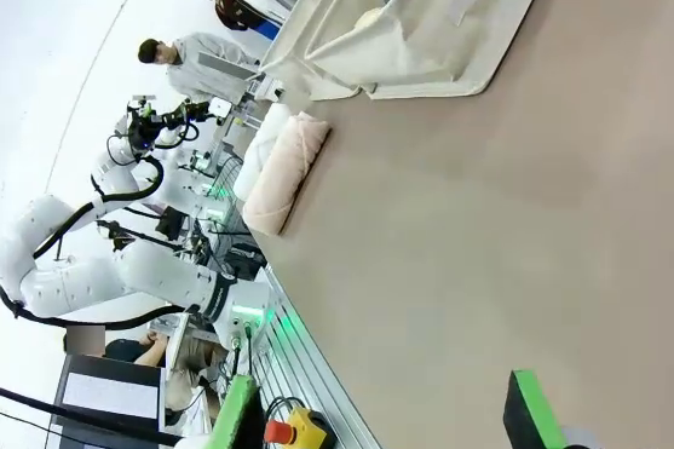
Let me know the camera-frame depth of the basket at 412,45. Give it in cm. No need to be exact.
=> 36 cm
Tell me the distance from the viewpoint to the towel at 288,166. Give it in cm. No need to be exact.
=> 70 cm
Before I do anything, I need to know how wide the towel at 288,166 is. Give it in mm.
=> 76 mm
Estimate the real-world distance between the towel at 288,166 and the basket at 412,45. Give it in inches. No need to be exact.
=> 15 in
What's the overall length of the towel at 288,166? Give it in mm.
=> 216 mm
